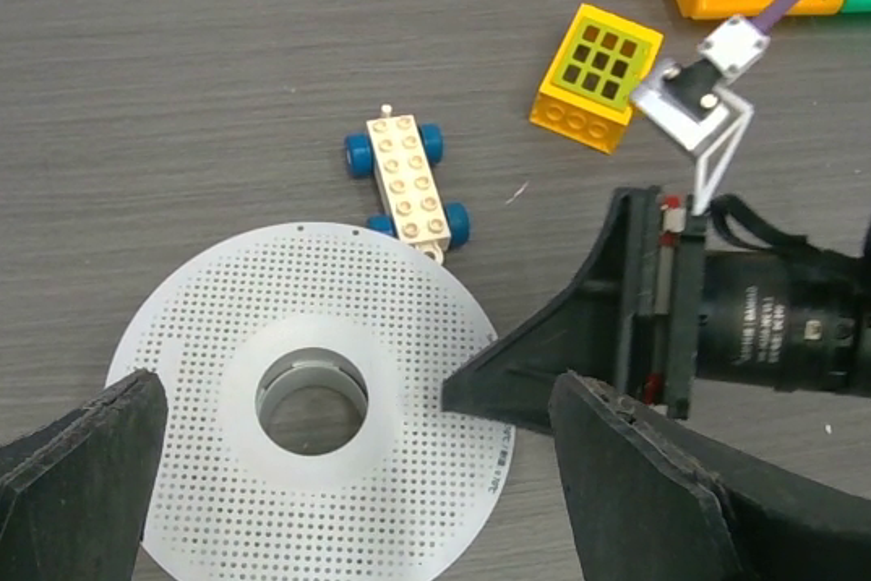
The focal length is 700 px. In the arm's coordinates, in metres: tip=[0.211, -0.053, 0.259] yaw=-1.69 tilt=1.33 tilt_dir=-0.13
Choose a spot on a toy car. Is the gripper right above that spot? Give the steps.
Toy car: pixel (394, 151)
Where the gripper would land: (348, 525)
Offset right in the picture ≈ 0.025 m
Offset up in the picture ≈ 0.237 m
Picture right, in the arm's axes = (cos(yaw), sin(yaw)) = (cos(-1.69), sin(-1.69)) = (-0.119, -0.993)
Picture up, in the arm's axes = (-sin(yaw), cos(yaw)) = (0.993, -0.119)
Move = offset right × picture right + offset up × picture up = 0.025 × (-0.119, -0.993) + 0.237 × (0.993, -0.119) = (0.232, -0.053) m
Goal = tip + move = (0.211, -0.053) + (0.232, -0.053) = (0.443, -0.106) m
Distance to move = √(0.232² + (-0.053)²) = 0.238 m
Lined up (within 0.02 m)? 0.238 ≥ 0.02, so no
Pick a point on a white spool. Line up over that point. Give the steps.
White spool: pixel (304, 537)
Where the gripper would land: (348, 525)
Offset right in the picture ≈ -0.020 m
Offset up in the picture ≈ -0.005 m
Picture right, in the arm's axes = (cos(yaw), sin(yaw)) = (cos(-1.69), sin(-1.69)) = (-0.119, -0.993)
Picture up, in the arm's axes = (-sin(yaw), cos(yaw)) = (0.993, -0.119)
Move = offset right × picture right + offset up × picture up = -0.020 × (-0.119, -0.993) + (-0.005) × (0.993, -0.119) = (-0.003, 0.020) m
Goal = tip + move = (0.211, -0.053) + (-0.003, 0.020) = (0.208, -0.033) m
Distance to move = √((-0.003)² + 0.020²) = 0.02022 m
Lined up before the move (within 0.02 m)? 0.02022 ≥ 0.02, so no
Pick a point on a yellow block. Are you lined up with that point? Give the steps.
Yellow block: pixel (609, 49)
Where the gripper would land: (348, 525)
Offset right in the picture ≈ 0.176 m
Offset up in the picture ≈ 0.329 m
Picture right, in the arm's axes = (cos(yaw), sin(yaw)) = (cos(-1.69), sin(-1.69)) = (-0.119, -0.993)
Picture up, in the arm's axes = (-sin(yaw), cos(yaw)) = (0.993, -0.119)
Move = offset right × picture right + offset up × picture up = 0.176 × (-0.119, -0.993) + 0.329 × (0.993, -0.119) = (0.306, -0.214) m
Goal = tip + move = (0.211, -0.053) + (0.306, -0.214) = (0.517, -0.267) m
Distance to move = √(0.306² + (-0.214)²) = 0.373 m
Lined up (within 0.02 m)? 0.373 ≥ 0.02, so no
